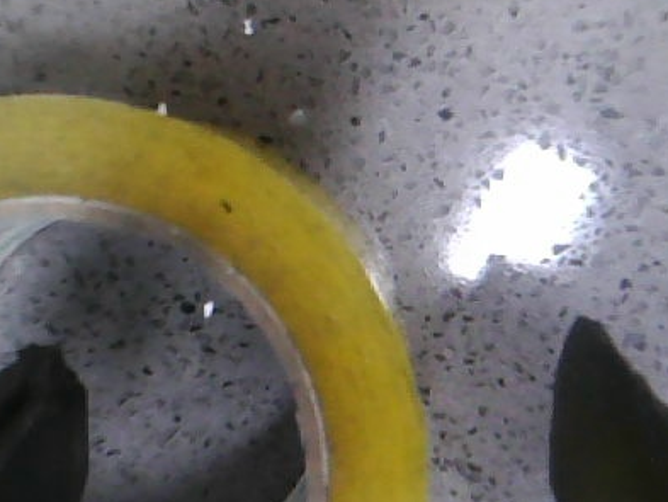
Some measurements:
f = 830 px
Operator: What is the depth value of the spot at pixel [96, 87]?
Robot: Around 16.9 cm
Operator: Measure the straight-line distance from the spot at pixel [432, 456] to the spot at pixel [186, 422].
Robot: Around 5.1 cm
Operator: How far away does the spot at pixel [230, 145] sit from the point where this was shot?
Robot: Around 12.3 cm
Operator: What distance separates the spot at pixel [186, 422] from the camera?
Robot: Around 17.4 cm
